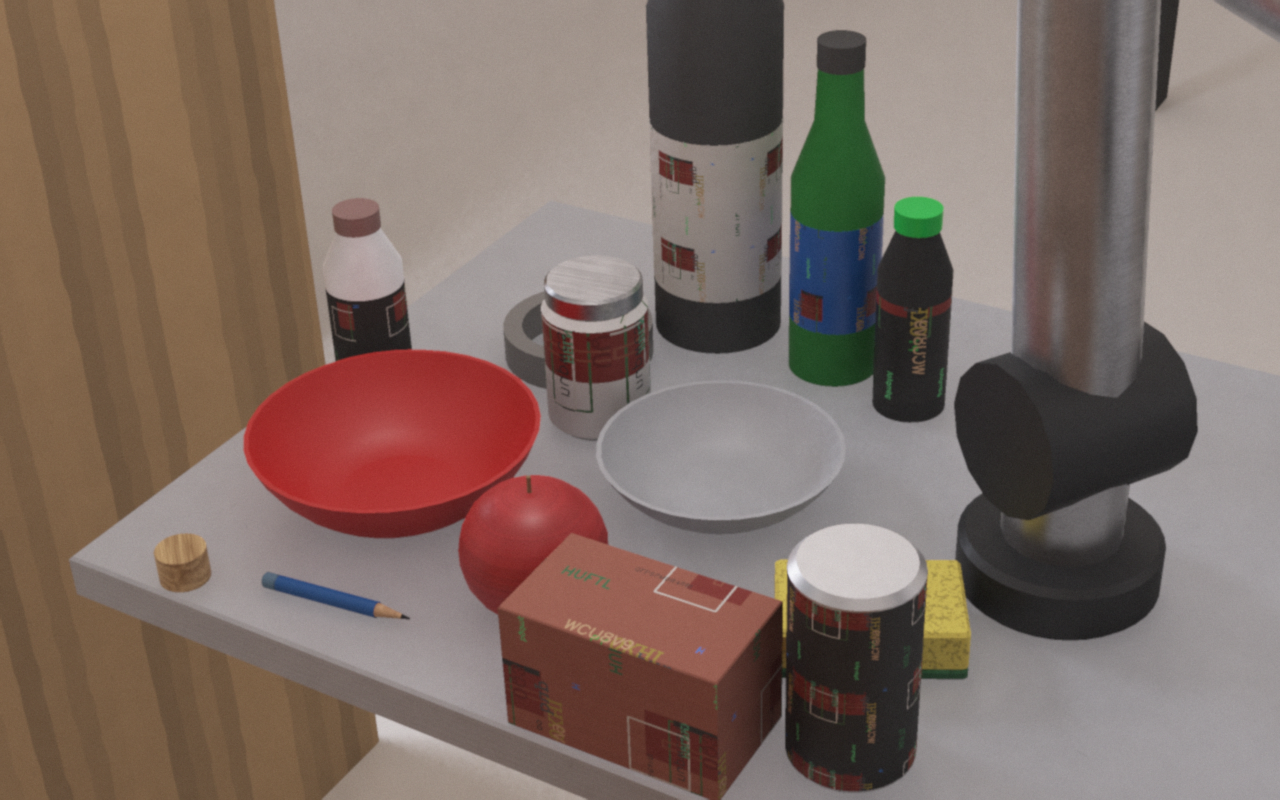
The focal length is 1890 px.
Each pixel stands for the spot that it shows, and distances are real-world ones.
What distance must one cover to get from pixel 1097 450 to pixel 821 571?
17.9 cm

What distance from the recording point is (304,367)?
172.0cm

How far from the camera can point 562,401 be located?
1.188m

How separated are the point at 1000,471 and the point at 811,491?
5.91 inches

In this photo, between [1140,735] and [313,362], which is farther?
[313,362]

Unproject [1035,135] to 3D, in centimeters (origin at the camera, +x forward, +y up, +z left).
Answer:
(91.6, 12.8, -19.2)

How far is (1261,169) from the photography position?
308.0 centimetres

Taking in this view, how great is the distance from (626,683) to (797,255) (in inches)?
15.28

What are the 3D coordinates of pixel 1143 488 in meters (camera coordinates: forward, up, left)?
(1.140, -0.053, -0.304)

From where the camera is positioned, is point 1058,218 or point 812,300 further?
point 812,300

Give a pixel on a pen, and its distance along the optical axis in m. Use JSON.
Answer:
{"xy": [328, 596], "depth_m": 1.063}

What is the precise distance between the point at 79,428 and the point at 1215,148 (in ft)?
7.290

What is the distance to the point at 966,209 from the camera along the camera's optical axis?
2993 mm

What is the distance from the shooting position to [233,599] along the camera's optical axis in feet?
3.533

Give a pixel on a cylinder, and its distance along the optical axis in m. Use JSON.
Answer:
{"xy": [182, 562], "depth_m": 1.073}

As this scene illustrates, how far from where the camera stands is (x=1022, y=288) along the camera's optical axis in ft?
3.155

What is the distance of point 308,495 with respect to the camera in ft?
3.750

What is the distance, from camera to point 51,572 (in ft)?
4.916

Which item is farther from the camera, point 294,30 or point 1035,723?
point 294,30
